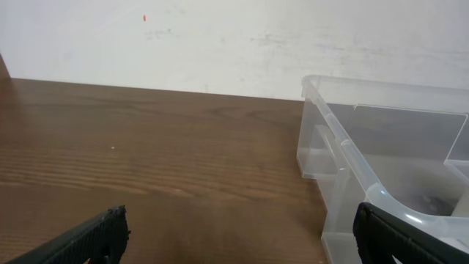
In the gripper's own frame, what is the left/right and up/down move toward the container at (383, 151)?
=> right by 10.2 in / down by 5.6 in
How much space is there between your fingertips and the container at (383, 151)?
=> approx. 16.3 in
